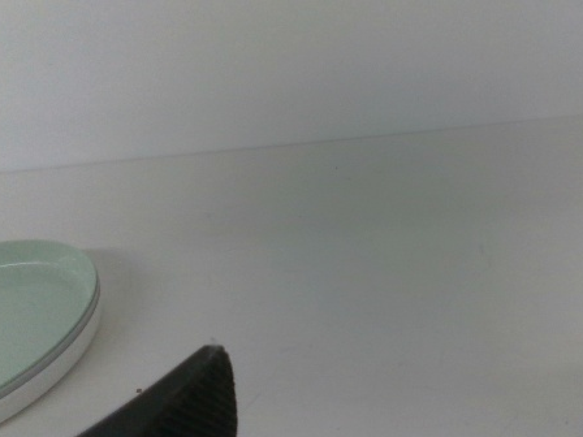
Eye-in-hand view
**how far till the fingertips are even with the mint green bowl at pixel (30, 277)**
About 29.8 centimeters

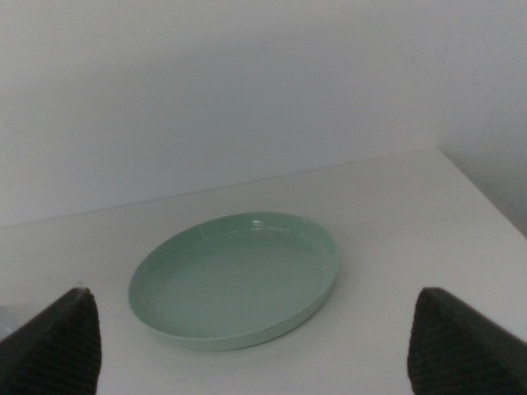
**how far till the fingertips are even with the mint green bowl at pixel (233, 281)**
About 29.7 centimeters

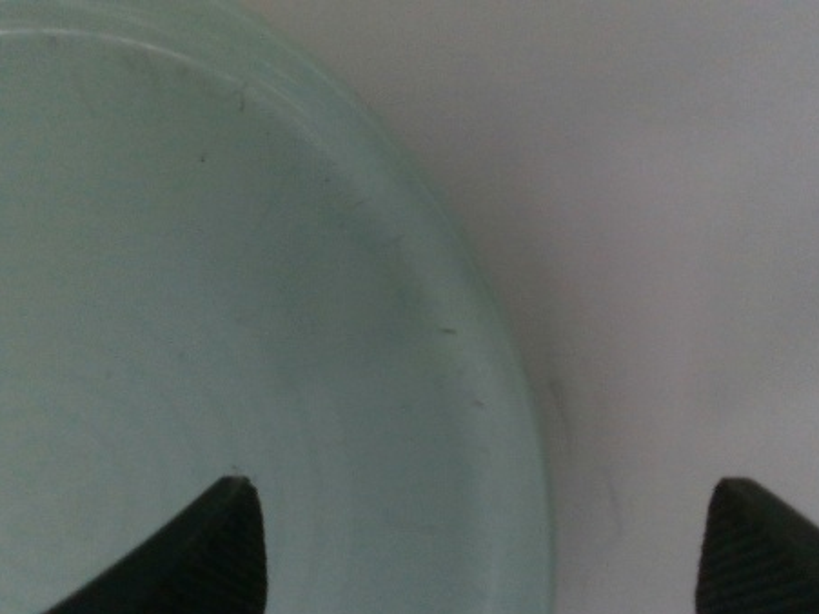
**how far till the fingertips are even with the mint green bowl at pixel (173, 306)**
About 3.7 centimeters

